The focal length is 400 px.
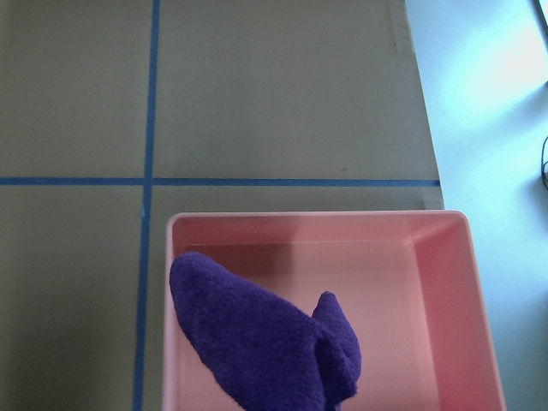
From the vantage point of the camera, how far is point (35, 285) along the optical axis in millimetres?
436

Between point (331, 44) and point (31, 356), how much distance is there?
22.35 inches

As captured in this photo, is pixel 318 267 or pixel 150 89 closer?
pixel 318 267

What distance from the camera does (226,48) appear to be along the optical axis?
0.574 m

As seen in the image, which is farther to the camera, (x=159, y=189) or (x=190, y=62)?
(x=190, y=62)

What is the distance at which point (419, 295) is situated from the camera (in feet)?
1.679

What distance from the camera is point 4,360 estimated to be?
1.343ft

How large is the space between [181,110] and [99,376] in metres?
0.335

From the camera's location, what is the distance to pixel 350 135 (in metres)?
0.570

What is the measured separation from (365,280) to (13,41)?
553mm

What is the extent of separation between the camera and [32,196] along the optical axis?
46.3 cm

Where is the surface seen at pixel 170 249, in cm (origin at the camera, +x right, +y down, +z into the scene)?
(-9.9, 4.3, 37.6)

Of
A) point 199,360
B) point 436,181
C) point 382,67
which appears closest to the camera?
point 199,360

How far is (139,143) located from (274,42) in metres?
0.254

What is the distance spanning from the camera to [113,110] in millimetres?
513

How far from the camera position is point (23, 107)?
0.492 metres

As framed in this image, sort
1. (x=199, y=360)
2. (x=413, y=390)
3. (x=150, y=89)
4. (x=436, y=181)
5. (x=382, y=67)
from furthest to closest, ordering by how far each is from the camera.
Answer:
(x=382, y=67)
(x=436, y=181)
(x=150, y=89)
(x=413, y=390)
(x=199, y=360)

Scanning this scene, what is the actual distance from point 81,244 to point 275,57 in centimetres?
36.8

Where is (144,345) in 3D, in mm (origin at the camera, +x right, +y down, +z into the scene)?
(-145, 157, 439)

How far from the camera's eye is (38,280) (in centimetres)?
43.8

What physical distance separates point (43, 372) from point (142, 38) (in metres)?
0.435

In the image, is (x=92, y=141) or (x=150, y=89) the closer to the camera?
(x=92, y=141)

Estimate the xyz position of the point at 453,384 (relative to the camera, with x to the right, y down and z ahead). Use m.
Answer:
(0.206, 0.209, 0.456)
